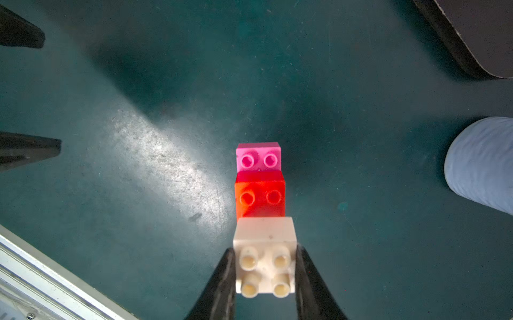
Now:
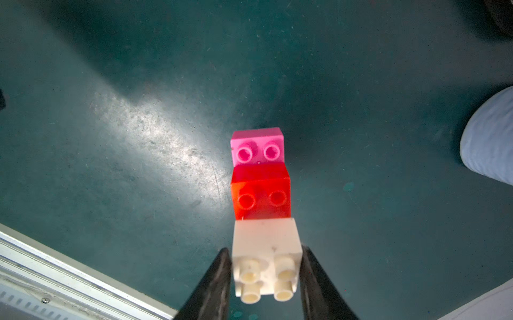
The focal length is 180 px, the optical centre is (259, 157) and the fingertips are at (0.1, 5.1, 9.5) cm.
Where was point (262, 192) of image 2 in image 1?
[261, 191]
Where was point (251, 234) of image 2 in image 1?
[251, 228]
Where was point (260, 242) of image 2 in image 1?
[259, 231]
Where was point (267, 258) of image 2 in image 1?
[264, 245]
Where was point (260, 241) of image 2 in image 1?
[259, 231]
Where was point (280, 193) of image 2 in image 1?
[276, 192]
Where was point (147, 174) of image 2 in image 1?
[153, 185]
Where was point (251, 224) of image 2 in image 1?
[251, 219]
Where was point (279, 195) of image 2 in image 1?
[276, 195]
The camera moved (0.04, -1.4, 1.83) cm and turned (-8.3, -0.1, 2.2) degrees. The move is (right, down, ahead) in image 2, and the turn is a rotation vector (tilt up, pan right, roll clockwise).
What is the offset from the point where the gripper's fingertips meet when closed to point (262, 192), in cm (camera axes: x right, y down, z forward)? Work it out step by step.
Match in image 1: (261, 191)
Lens distortion: small
With the camera's turn undone = (261, 191) rotated by (8.3, 0.1, -2.2) degrees = (262, 164)
Parallax in y = 164 − 192 = -28 px
Pixels from centre = 164 − 157 = 7 px
Depth = (focal length × move down − pixels from centre × move ahead) ÷ parallax = (180 × (-1.4) − 7 × 1.83) ÷ (-28) = (-252 − 12.81) ÷ (-28) = -264.81 ÷ (-28) = 9.5 cm
Right of the camera ≈ 0.1 cm
Down from the camera ≈ 1.7 cm
From the fingertips = (right, down, depth) − fingertips = (0.1, 1.7, 9.5) − (0.1, 5.1, 9.5) = (0.0, -3.4, 0.0) cm
Would closing now pinch that exact spot? no
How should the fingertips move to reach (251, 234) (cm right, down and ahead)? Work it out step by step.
Match in image 1: (251, 228)
Lens distortion: small
With the camera's turn undone = (251, 228) rotated by (8.3, 0.1, -2.2) degrees = (254, 200)
Parallax in y = 200 − 234 = -34 px
Pixels from centre = 200 − 157 = 43 px
Depth = (focal length × move down − pixels from centre × move ahead) ÷ parallax = (180 × (-1.4) − 43 × 1.83) ÷ (-34) = (-252 − 78.69) ÷ (-34) = -330.69 ÷ (-34) = 9.7 cm
Right of the camera ≈ -0.5 cm
Down from the camera ≈ 3.9 cm
From the fingertips = (right, down, depth) − fingertips = (-0.5, 3.9, 9.7) − (0.1, 5.1, 9.5) = (-0.6, -1.2, 0.2) cm
Would closing now pinch that exact spot? maybe
